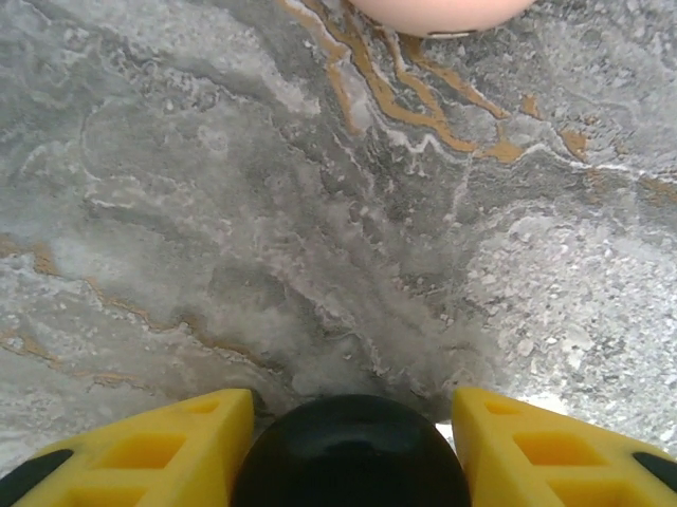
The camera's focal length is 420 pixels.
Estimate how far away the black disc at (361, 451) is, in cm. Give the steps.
Physical span: about 3.7 cm
Opposite edges: (251, 451), (452, 451)
Span in the image = 452 - 251 = 201 px
Distance = focal length * physical span / span in the image = 420 * 3.7 / 201 = 7.7 cm
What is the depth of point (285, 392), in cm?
9.8
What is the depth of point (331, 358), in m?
0.097
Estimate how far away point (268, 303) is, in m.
0.093
